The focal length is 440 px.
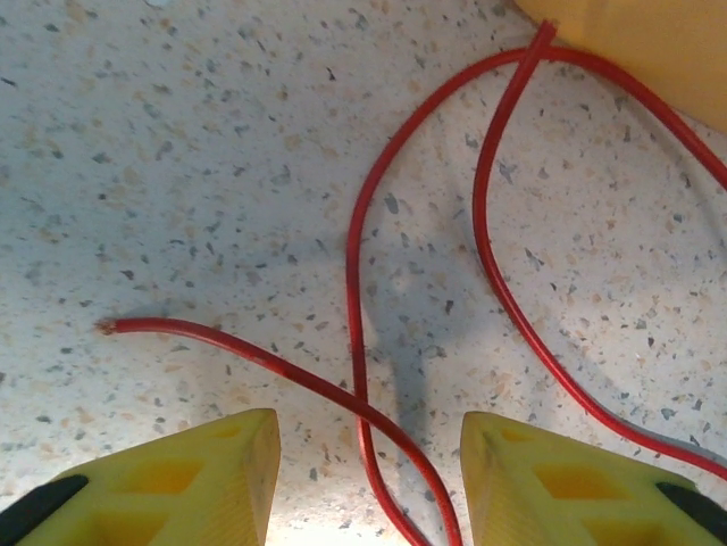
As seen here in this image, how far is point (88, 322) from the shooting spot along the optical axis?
98 mm

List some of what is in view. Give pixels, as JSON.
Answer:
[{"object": "red cable", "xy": [354, 284]}]

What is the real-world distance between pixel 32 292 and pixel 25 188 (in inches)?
0.90

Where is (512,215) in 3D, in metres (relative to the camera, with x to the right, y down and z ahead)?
(0.039, -0.015, 0.114)

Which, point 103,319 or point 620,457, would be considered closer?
point 620,457

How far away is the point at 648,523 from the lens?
0.056 meters

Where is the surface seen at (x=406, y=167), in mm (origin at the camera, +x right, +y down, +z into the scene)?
(11, -26, 110)

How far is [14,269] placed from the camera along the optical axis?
96 millimetres

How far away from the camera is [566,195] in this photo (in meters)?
0.117

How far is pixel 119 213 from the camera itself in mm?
99

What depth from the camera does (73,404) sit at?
0.322 feet

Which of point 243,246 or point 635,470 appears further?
point 243,246

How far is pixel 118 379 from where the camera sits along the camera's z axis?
0.100m

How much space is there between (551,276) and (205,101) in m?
0.096

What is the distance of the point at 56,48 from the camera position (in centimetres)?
9.7

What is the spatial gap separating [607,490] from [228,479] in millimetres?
56

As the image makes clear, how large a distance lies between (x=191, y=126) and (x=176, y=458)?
0.234 ft

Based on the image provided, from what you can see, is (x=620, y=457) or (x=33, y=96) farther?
(x=33, y=96)
